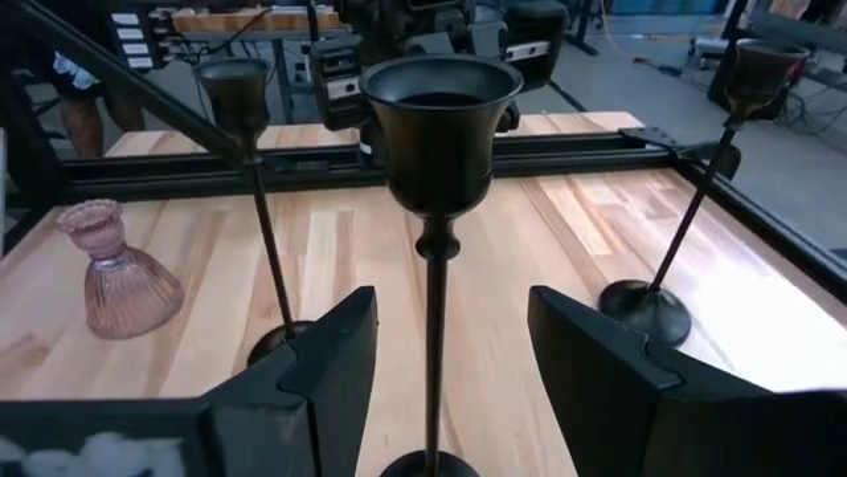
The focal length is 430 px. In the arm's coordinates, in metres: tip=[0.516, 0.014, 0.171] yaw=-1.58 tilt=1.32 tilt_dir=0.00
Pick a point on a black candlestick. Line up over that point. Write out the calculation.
Black candlestick: at (440, 110)
Spot straight below the gripper: (463, 310)
Error right in the picture ≈ -0.005 m
Error up in the picture ≈ 0.000 m
Picture right, in the arm's axes = (cos(yaw), sin(yaw)) = (cos(-1.58), sin(-1.58)) = (-0.009, -1.000)
Picture up, in the arm's axes = (-sin(yaw), cos(yaw)) = (1.000, -0.009)
Move = error right × picture right + error up × picture up = -0.005 × (-0.009, -1.000) + 0.000 × (1.000, -0.009) = (0.000, 0.005) m
Goal = tip + move = (0.516, 0.014) + (0.000, 0.005) = (0.516, 0.019) m
Length of the move = √(0.000² + 0.005²) = 0.005 m
Already lined up (within 0.02 m)? 0.005 < 0.02, so yes
